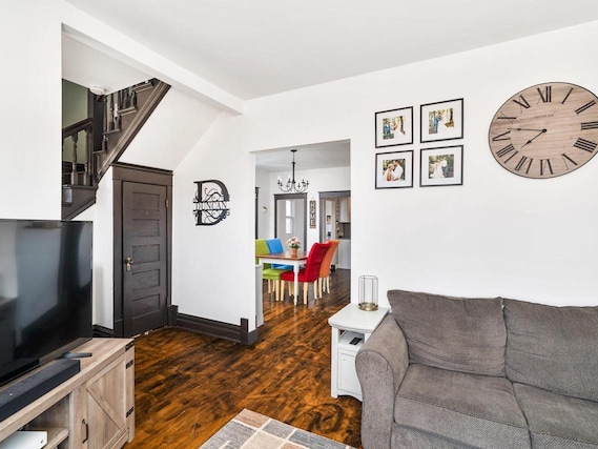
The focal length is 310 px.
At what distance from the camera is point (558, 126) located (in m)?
2.18

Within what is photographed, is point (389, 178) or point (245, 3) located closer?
point (245, 3)

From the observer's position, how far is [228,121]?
11.8 feet

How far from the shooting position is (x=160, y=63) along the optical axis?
2533mm

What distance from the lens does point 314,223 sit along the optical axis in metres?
7.76

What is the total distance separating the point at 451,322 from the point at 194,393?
200cm

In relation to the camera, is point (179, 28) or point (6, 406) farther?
point (179, 28)

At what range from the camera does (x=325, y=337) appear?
144 inches

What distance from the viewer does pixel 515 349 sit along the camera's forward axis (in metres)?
1.96

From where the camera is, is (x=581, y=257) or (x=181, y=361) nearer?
(x=581, y=257)

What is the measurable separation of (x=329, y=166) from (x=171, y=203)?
423cm

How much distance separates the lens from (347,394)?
238 centimetres

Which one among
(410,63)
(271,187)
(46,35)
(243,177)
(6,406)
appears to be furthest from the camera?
(271,187)

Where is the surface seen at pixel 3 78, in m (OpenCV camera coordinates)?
(-1.54, -0.76, 1.60)

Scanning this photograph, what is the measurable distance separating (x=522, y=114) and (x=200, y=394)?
322 centimetres

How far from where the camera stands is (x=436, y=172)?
2.56 m

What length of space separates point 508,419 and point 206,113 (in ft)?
12.0

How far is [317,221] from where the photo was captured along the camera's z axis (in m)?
7.73

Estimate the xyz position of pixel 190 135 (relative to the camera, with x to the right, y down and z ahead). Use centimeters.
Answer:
(-129, -106, 367)

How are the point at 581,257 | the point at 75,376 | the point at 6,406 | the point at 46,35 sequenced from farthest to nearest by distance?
the point at 581,257 → the point at 46,35 → the point at 75,376 → the point at 6,406

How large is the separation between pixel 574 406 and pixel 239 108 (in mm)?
3505

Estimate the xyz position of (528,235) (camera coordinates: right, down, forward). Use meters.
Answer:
(1.66, 0.08, 2.29)

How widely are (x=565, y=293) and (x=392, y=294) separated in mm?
1157
